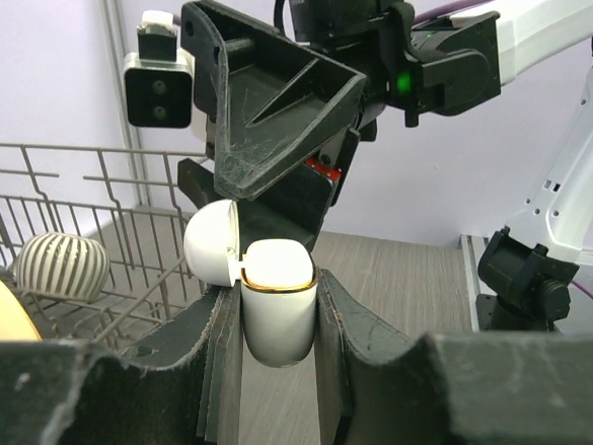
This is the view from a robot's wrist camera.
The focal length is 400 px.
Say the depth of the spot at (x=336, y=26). around 243mm
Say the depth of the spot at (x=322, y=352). around 98mm
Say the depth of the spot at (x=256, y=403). around 421mm
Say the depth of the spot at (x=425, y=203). around 769mm
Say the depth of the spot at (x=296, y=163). around 152mm
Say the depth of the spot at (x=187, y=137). around 858mm
